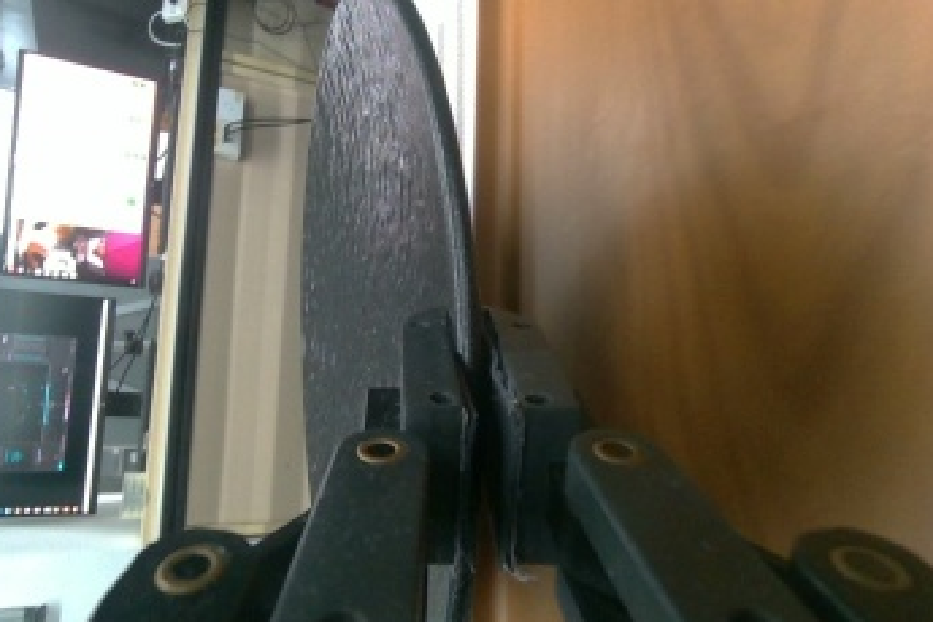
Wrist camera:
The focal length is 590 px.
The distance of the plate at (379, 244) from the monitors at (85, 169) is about 67.8 inches.
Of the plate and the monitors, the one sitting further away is the monitors.
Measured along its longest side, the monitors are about 23.5 inches.
